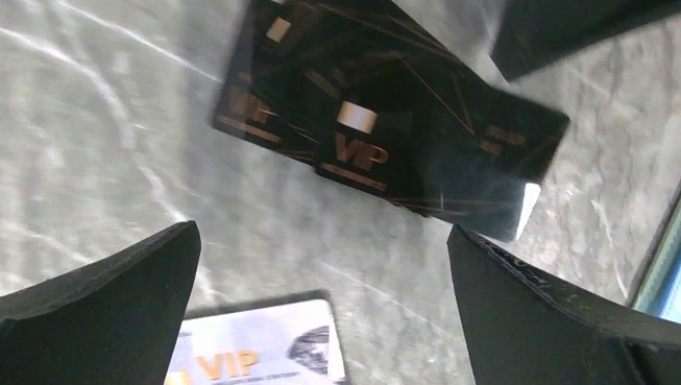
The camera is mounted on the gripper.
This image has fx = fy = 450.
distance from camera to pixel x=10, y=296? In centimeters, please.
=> It's 8.6 cm away.
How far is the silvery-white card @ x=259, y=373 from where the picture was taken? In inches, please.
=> I'd estimate 7.8 in.
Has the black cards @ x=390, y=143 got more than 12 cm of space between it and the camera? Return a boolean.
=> True
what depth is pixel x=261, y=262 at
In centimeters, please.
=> 19.2 cm.
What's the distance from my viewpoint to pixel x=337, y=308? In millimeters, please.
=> 194 mm or so.
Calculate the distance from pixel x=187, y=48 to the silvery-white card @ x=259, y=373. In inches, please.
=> That's roughly 5.5 in.
